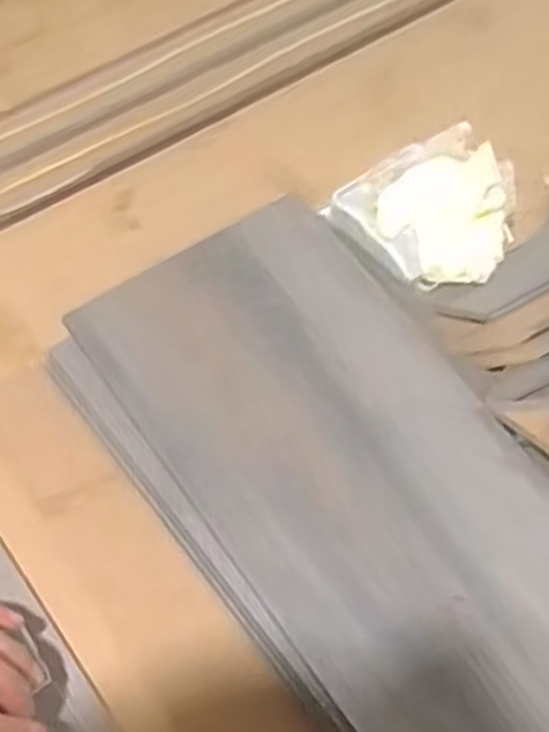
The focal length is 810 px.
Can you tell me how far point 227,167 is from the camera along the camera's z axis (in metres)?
0.67

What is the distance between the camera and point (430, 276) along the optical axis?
2.010 ft

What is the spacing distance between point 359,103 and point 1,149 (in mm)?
285

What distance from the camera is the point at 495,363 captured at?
0.59 metres

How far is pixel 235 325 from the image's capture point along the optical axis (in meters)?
0.56

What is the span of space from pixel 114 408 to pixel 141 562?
104mm

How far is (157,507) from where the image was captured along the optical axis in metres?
0.52

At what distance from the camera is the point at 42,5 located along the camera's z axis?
2.387 feet

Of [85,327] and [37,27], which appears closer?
[85,327]

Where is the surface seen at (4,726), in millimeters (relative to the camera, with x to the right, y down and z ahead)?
(-138, 184, 382)

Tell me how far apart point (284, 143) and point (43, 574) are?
0.39 metres

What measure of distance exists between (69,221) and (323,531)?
30.9 cm

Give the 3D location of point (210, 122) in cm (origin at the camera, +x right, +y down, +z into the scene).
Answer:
(-5.4, -19.1, 68.8)

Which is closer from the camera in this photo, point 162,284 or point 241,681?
point 241,681

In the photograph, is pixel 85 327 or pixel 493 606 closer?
pixel 493 606

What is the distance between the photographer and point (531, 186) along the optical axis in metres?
0.69

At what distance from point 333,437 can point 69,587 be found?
0.20 m

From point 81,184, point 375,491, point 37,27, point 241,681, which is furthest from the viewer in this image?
point 37,27

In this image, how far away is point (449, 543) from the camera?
493 mm

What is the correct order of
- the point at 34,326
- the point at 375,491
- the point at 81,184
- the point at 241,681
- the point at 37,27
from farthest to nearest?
the point at 37,27 → the point at 81,184 → the point at 34,326 → the point at 375,491 → the point at 241,681

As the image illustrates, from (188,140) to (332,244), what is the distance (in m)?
0.17

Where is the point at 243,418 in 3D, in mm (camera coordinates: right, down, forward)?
(-21, 36, 539)

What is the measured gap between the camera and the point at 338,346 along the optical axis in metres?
0.56
